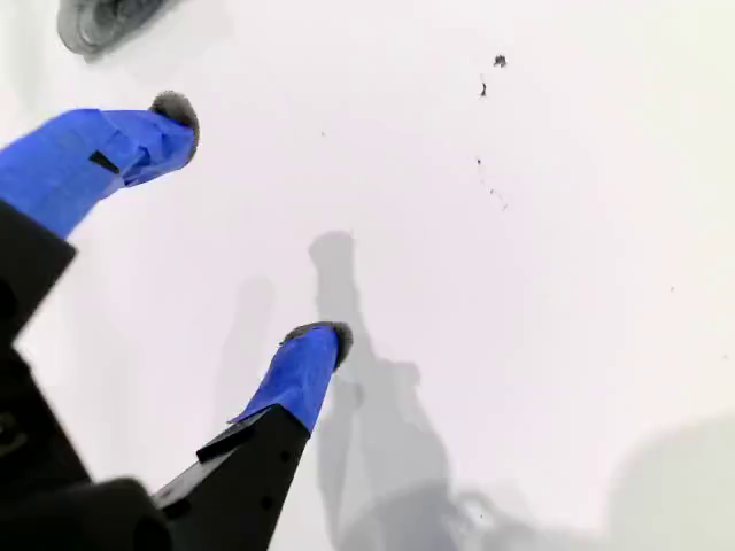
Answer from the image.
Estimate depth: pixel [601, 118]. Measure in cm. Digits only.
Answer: 14.1
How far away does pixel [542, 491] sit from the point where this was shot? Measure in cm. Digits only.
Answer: 14.6
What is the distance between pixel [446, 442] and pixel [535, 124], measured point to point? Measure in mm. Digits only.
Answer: 98
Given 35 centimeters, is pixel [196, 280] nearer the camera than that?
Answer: Yes
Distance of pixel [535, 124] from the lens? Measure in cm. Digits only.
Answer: 14.9
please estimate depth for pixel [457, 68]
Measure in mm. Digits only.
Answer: 161
